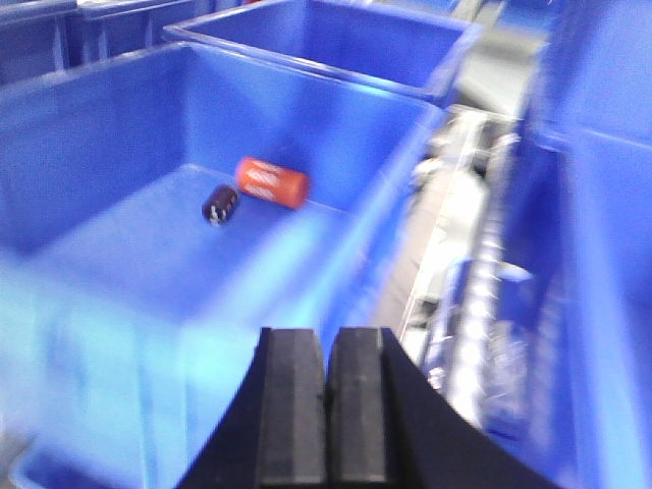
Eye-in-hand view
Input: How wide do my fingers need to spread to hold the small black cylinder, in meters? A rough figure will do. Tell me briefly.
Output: Side to side, the width of the small black cylinder is about 0.03 metres.
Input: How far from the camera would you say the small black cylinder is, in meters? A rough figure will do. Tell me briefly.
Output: From the lens, the small black cylinder is about 0.57 metres away.
